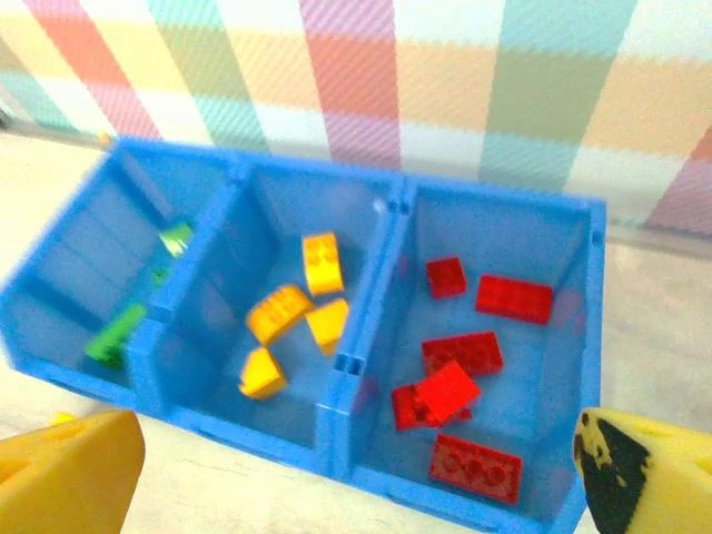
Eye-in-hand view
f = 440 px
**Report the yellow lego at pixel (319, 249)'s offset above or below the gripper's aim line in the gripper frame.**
9.8 centimeters down

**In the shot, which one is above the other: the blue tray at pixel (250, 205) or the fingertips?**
the blue tray at pixel (250, 205)

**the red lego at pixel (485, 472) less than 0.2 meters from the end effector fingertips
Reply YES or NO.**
NO

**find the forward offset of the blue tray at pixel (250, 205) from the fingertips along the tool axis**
32.4 centimeters

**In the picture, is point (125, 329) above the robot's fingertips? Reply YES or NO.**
YES

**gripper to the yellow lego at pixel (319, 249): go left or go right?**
left

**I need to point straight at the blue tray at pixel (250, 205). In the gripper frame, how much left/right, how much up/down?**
9.6 centimeters to the left and 5.5 centimeters down

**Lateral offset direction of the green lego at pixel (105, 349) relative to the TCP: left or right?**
left

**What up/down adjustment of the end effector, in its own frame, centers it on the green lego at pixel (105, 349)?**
17.6 centimeters down

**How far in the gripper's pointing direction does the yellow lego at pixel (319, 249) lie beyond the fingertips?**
32.0 centimeters

